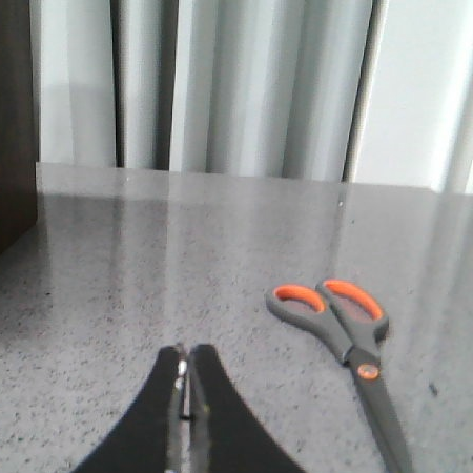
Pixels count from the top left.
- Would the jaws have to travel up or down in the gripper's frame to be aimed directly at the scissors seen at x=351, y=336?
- down
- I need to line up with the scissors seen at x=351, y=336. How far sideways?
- right: 10.2 cm
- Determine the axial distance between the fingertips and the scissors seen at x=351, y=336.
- roughly 18.0 cm
